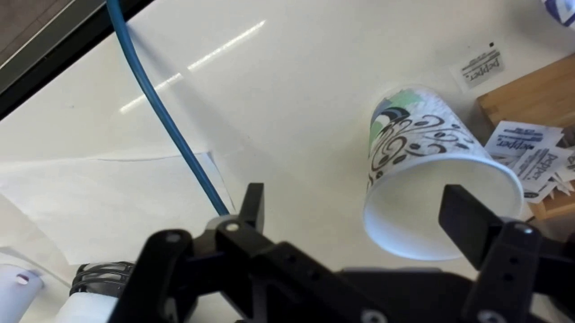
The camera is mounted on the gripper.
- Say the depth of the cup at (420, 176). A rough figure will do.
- Roughly 20 centimetres.
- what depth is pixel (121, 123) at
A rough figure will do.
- Roughly 32 centimetres.
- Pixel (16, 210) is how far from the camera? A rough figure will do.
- Roughly 43 centimetres.
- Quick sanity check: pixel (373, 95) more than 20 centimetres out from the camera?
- Yes.
